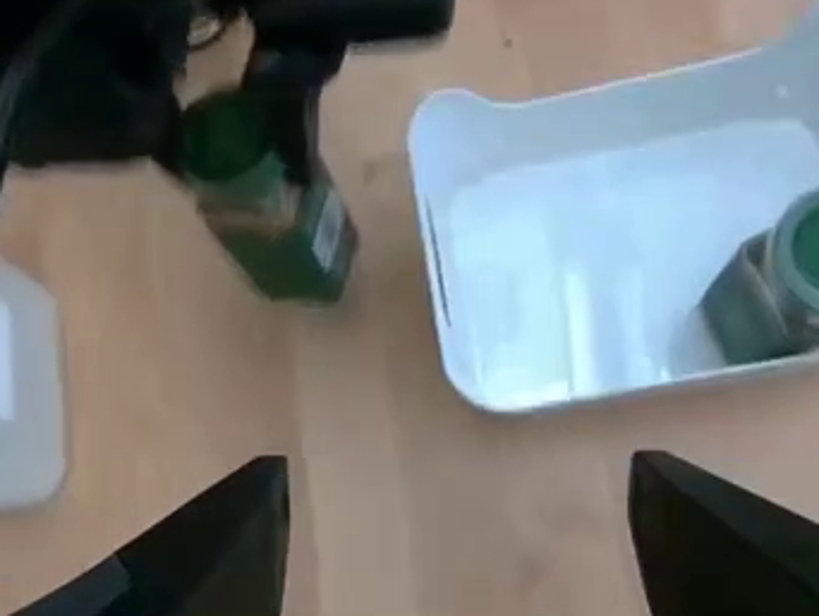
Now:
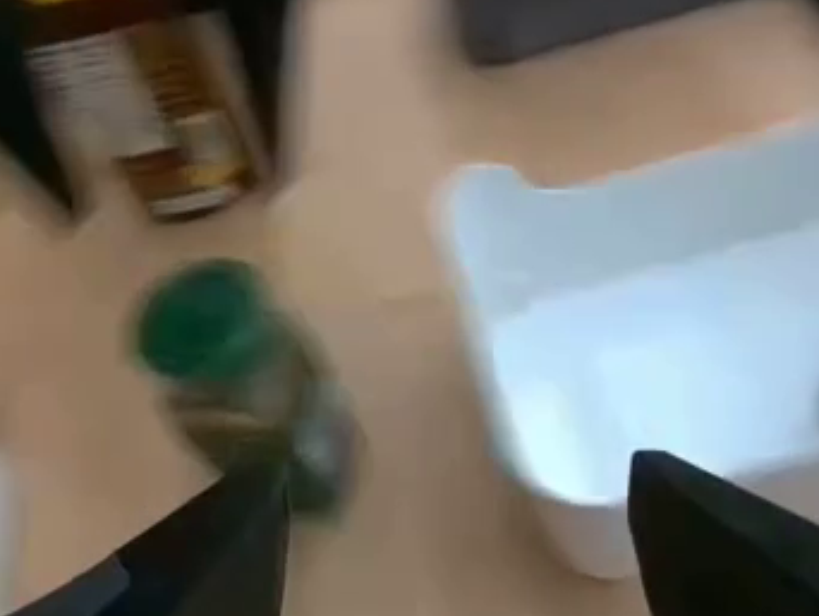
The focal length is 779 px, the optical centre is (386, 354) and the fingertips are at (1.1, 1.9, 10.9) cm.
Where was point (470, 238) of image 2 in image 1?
[425, 150]
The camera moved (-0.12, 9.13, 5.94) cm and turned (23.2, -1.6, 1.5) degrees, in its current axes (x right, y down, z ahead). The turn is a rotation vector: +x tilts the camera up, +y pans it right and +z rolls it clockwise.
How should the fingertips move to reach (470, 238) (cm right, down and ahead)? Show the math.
In image 1: (425, 150)
Lens distortion: small
Corrected for the turn = (425, 150) rotated by (-23.2, 1.6, -1.5) degrees = (445, 469)
Disparity in y = 469 - 238 = 231 px
Pixels from centre = 469 - 354 = 115 px
Depth = (focal length * move down - pixels from centre * move ahead) / disparity = (779 * 9.13 - 115 * 5.94) / 231 = (7112.27 - 683.1) / 231 = 6429.17 / 231 = 27.8 cm
Right of the camera = (x - centre x) * depth / focal length = (470 - 386) * 27.8 / 779 = 3.0 cm
Down from the camera = (y - centre y) * depth / focal length = (238 - 354) * 27.8 / 779 = -4.1 cm
Offset = (right, down, depth) - fingertips = (3.0, -4.1, 27.8) - (1.1, 1.9, 10.9) = (1.9, -6.0, 16.9) cm
Between the fingers? no
